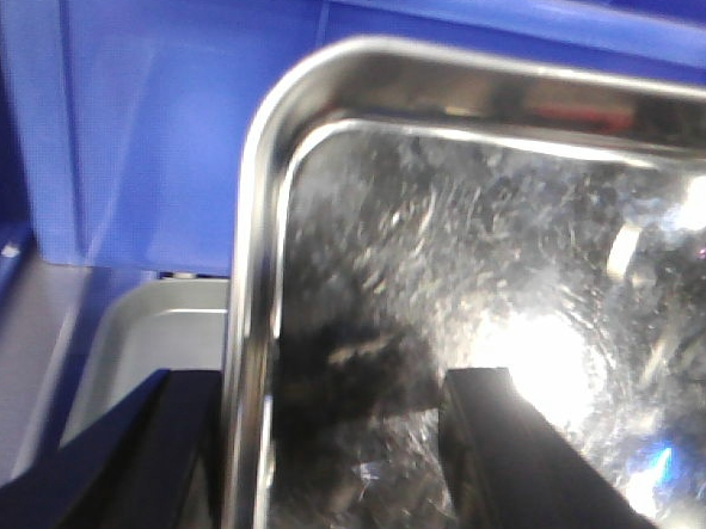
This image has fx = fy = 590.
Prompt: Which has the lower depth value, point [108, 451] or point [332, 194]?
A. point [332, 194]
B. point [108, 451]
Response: B.

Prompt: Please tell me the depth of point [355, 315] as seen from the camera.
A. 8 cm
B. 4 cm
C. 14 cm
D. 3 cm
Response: C.

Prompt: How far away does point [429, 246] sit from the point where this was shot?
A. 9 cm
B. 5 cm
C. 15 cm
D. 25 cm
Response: C.

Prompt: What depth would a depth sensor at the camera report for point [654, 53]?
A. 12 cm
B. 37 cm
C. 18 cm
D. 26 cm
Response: D.

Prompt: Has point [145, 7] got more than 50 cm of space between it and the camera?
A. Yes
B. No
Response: B.

